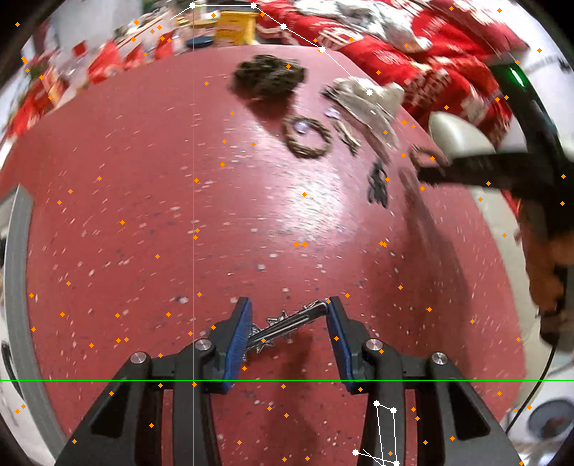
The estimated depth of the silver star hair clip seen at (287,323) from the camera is 12.6 cm.
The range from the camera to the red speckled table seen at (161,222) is 15.3 cm.
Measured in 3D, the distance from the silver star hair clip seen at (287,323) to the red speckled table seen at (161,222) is 11.9 cm.
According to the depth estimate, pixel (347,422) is 11.6 cm from the camera.
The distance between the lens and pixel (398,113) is 29.5 cm.
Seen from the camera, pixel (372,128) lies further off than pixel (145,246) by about 9.5 cm.
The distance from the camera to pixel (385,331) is 15.1 cm.
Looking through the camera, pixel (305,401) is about 12.0 cm away.
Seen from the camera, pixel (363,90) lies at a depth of 24.4 cm.
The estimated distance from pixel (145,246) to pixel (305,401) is 16.2 cm.
